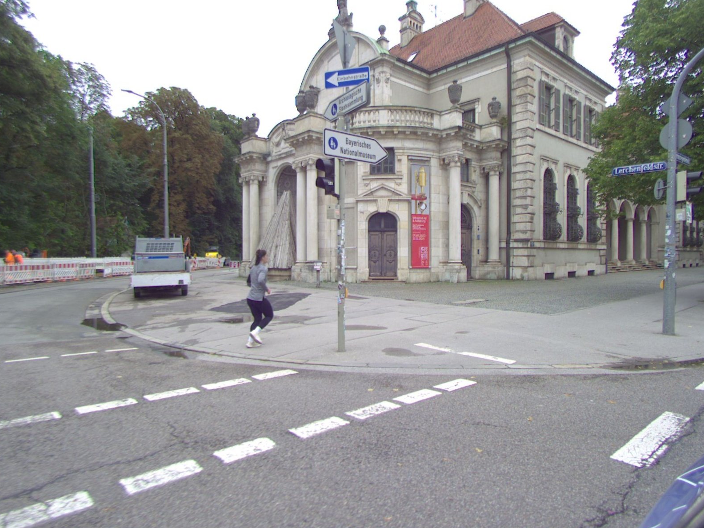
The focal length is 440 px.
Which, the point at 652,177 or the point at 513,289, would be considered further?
the point at 513,289

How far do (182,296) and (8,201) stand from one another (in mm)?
22905

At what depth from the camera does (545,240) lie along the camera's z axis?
958 inches

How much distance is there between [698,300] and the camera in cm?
1467

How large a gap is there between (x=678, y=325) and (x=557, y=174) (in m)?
17.2

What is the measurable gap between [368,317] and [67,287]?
17.8 meters

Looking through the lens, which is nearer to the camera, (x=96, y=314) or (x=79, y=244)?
(x=96, y=314)

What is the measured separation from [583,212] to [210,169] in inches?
1710

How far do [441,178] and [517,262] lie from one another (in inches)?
244

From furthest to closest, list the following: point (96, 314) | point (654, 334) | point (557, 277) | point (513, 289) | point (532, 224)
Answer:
point (557, 277)
point (532, 224)
point (513, 289)
point (96, 314)
point (654, 334)

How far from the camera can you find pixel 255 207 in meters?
26.2

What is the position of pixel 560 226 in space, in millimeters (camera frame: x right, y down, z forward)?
(11930, -2054, 25635)

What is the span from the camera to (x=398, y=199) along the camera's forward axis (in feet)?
69.1

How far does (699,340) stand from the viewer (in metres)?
8.37

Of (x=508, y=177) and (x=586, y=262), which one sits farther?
(x=586, y=262)

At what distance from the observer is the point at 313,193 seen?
21.9 meters

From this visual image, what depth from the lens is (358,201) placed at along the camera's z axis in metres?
21.4

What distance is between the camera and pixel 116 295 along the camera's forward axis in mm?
17674

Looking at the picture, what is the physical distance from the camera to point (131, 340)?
333 inches

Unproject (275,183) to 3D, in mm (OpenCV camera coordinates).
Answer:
(-4542, -4592, 25982)

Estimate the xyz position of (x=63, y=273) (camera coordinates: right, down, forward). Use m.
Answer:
(-17.36, 0.55, 26.02)

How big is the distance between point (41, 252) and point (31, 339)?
92.7ft

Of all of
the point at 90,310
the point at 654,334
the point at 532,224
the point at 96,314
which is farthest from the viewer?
the point at 532,224
